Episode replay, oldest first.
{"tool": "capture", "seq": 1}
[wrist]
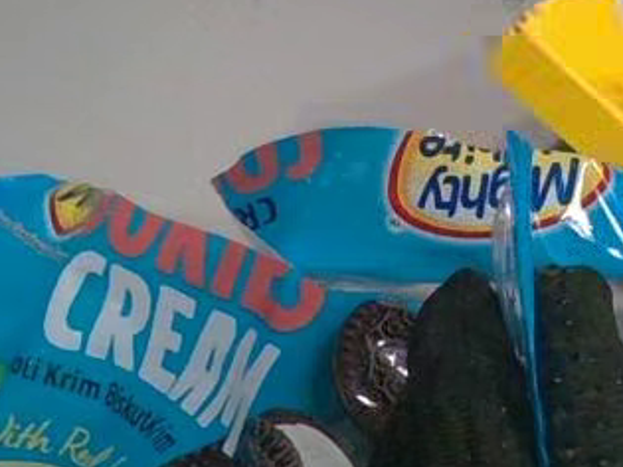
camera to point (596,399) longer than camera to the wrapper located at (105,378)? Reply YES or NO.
NO

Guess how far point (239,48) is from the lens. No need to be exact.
30 centimetres

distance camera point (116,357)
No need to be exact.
16 centimetres

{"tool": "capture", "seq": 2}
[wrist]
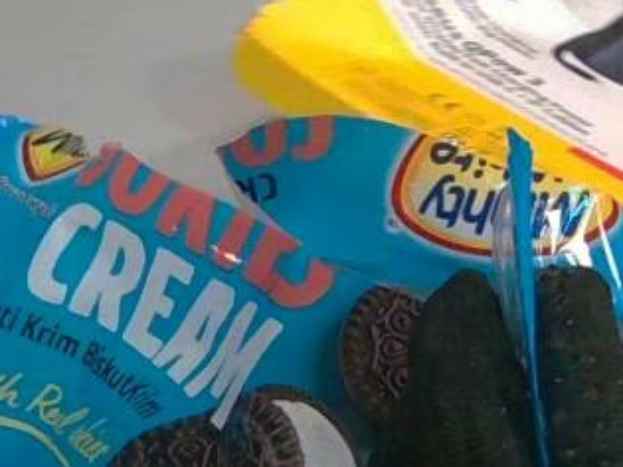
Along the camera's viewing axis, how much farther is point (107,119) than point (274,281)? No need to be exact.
6 centimetres

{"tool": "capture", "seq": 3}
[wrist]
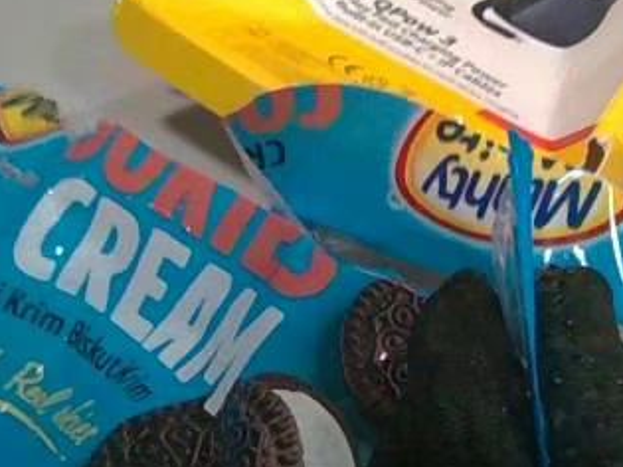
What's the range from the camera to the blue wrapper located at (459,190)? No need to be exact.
15 centimetres

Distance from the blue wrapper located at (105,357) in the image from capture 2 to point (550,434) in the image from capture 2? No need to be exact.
10 centimetres

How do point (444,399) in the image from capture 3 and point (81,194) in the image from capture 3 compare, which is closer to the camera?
point (444,399) in the image from capture 3

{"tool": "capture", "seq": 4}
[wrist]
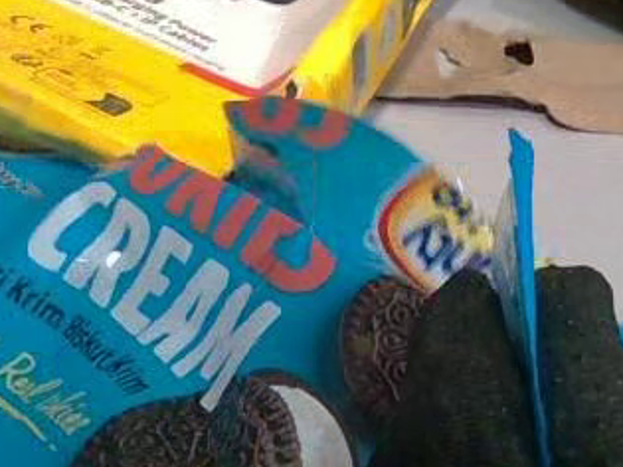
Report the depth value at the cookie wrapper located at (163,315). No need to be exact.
13 centimetres

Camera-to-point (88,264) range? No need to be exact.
13 centimetres

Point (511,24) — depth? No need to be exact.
26 centimetres

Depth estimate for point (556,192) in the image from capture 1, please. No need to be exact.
15 centimetres

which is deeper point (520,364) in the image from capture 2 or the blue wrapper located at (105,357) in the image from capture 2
the blue wrapper located at (105,357) in the image from capture 2

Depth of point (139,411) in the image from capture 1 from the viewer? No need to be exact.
15 centimetres

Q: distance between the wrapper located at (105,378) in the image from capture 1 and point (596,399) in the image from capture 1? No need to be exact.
11 centimetres

